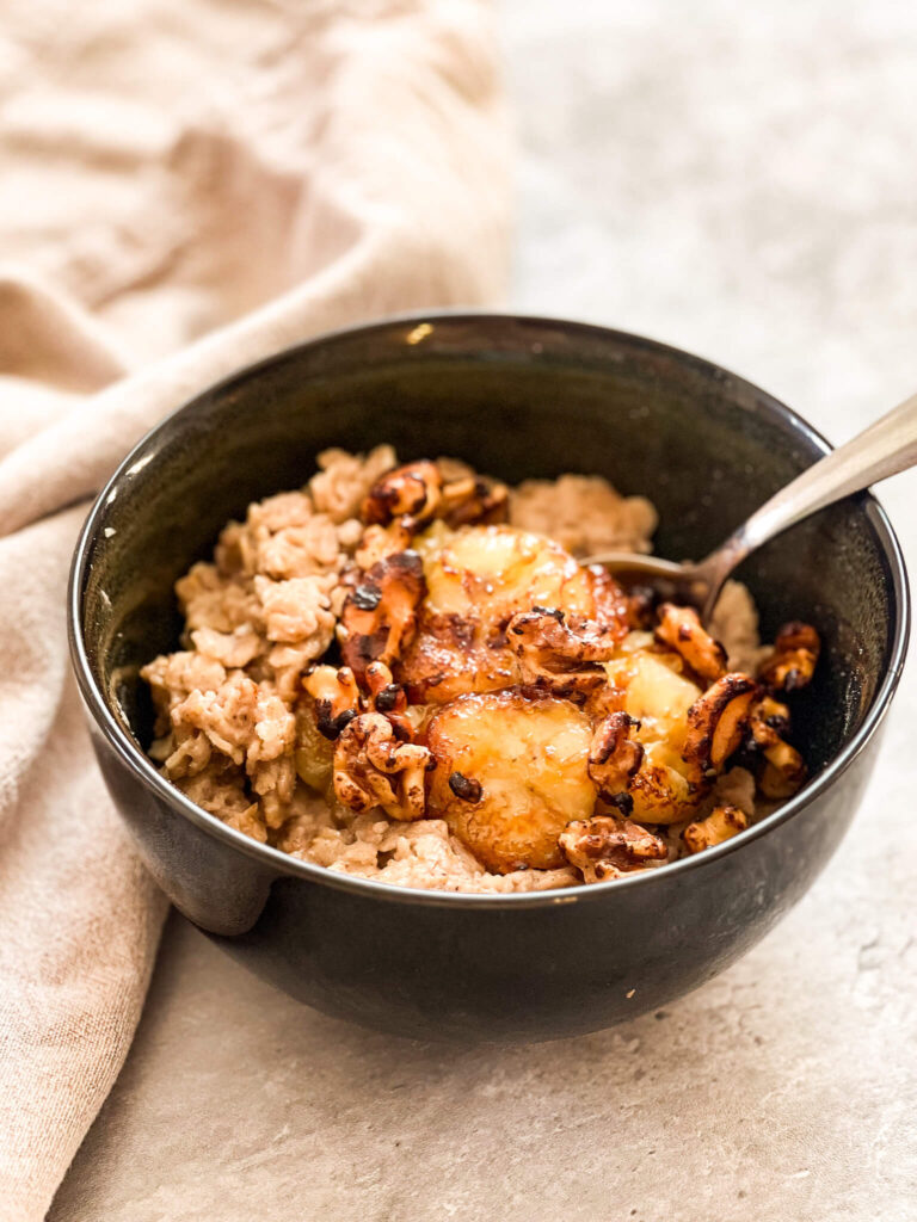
the oatmeal at [465, 685] length estimate (m): 0.107
the oatmeal at [465, 685] z distance from camera (m): 0.341
approx. length of the walnut piece at [435, 498] (m): 0.026
the caramelized banana slice at [491, 604] real width (m): 0.036
